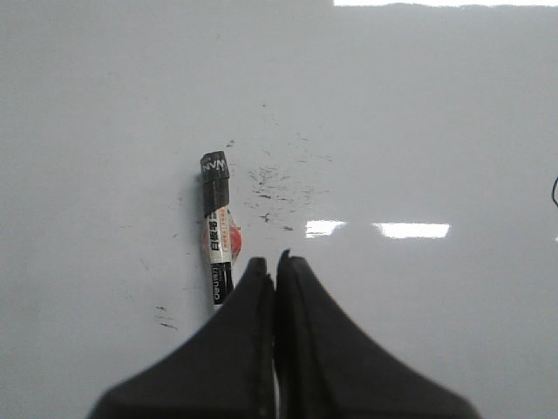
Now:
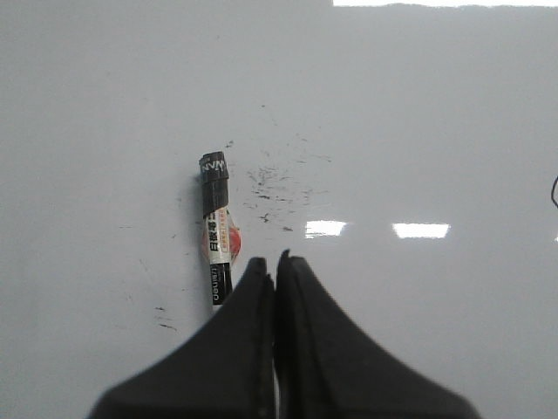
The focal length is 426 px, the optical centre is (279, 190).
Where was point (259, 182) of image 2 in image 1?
[260, 182]
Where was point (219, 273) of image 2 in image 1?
[220, 272]
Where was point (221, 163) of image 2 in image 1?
[221, 163]
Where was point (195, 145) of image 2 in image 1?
[196, 144]
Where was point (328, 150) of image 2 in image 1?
[328, 150]
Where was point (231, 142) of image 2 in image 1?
[232, 142]
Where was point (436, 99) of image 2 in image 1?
[437, 99]
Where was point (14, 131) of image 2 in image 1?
[15, 130]
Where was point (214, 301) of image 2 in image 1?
[215, 300]
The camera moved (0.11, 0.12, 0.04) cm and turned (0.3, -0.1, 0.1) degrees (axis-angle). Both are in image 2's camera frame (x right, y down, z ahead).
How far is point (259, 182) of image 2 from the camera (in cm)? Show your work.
In image 1: (260, 182)
Lens distortion: small
Without the rotation = (260, 182) rotated by (-0.3, 0.1, -0.1) degrees = (261, 184)
Disparity in x = 261 - 259 = 2 px, too small to triangulate
Estimated depth: about 34.0 cm
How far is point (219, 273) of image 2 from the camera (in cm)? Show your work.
In image 1: (220, 272)
Lens distortion: small
Without the rotation = (220, 272) rotated by (-0.3, 0.1, -0.1) degrees = (221, 274)
Disparity in x = 221 - 219 = 2 px, too small to triangulate
Estimated depth: about 30.1 cm
